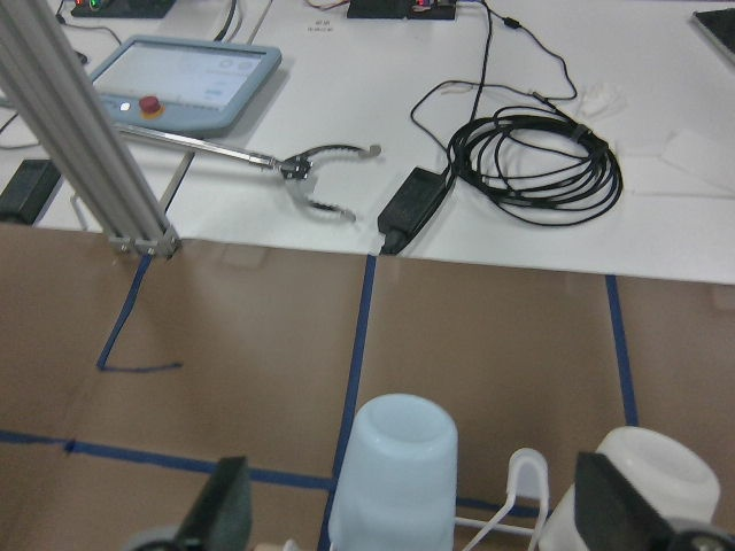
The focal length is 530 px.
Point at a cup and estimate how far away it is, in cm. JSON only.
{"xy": [396, 484], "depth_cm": 28.4}
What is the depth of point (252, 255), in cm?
56.3
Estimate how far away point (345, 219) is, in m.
0.680
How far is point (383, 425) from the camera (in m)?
0.295
